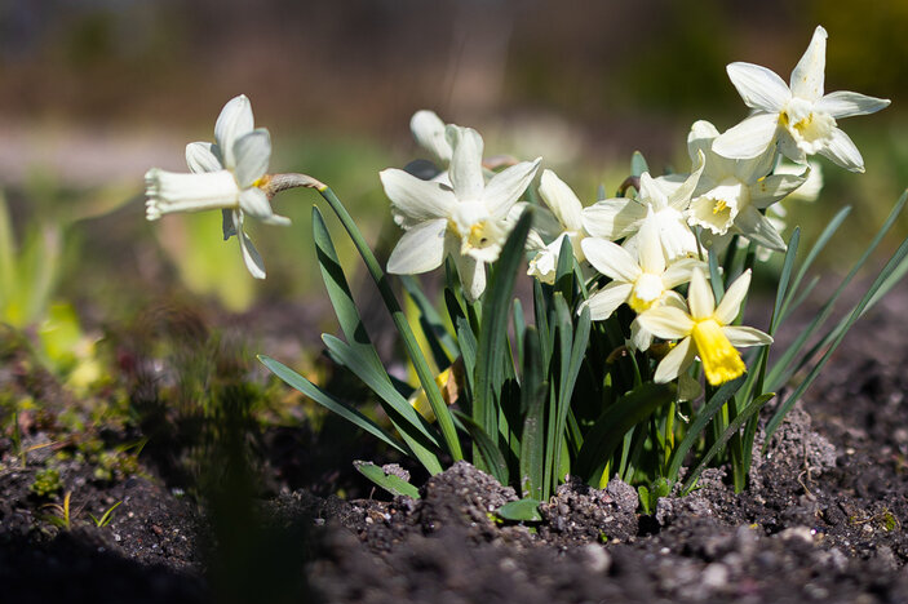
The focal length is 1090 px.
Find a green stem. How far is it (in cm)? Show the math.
Position in the image: (399, 323)
Endpoints: (324, 186), (461, 457)
Apparent span = √((461 - 324)² + (457 - 186)²) = 304 px
Real span ≈ 12.6 cm
Depth = focal length × real span / apparent span = 1090 × 12.6 / 304 = 45.2 cm
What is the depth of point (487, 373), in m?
0.446
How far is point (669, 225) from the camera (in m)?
0.421
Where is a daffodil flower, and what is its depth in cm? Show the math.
Position in the image: (222, 180)
Endpoints: (224, 238), (242, 96)
Apparent span = √((242 - 224)² + (238 - 96)²) = 143 px
Real span ≈ 5.3 cm
Depth = focal length × real span / apparent span = 1090 × 5.3 / 143 = 40.4 cm
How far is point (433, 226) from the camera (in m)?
0.411
